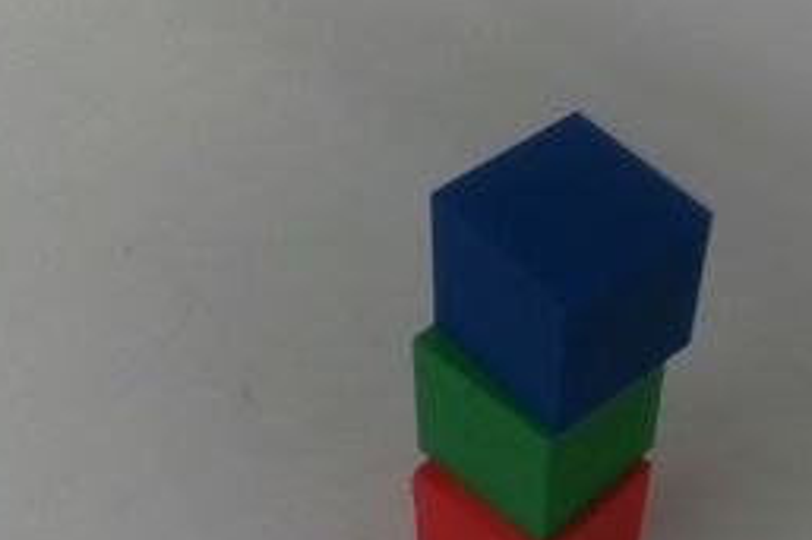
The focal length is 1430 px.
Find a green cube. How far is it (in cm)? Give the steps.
Position in the image: (535, 472)
Endpoints: (417, 423), (635, 460)
Apparent span = √((635 - 417)² + (460 - 423)²) = 221 px
Actual span ≈ 6.2 cm
Distance = focal length · actual span / apparent span = 1430 · 6.2 / 221 = 40.1 cm
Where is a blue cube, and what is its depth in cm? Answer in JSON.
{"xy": [570, 235], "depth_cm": 32.8}
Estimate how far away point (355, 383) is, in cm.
48.9
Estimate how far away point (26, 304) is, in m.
0.502
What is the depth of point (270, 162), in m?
0.554
